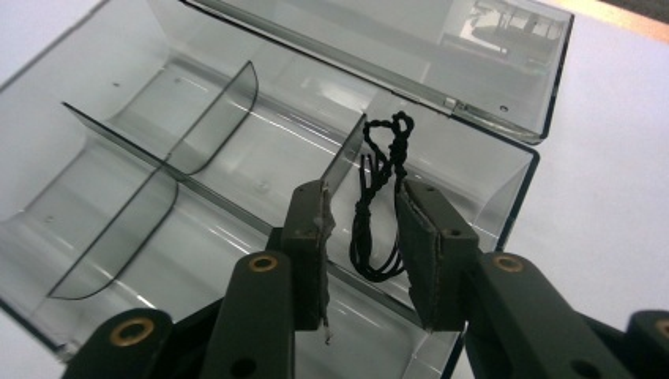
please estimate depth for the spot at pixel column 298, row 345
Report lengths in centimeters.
12.9 cm
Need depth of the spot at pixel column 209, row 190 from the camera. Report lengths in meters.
0.146 m
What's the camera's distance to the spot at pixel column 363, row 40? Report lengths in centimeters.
18.8 cm
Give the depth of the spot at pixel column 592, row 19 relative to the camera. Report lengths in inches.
7.4 in
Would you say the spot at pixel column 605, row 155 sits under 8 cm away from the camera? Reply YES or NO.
NO
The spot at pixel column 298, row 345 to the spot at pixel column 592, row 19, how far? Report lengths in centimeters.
22.7 cm
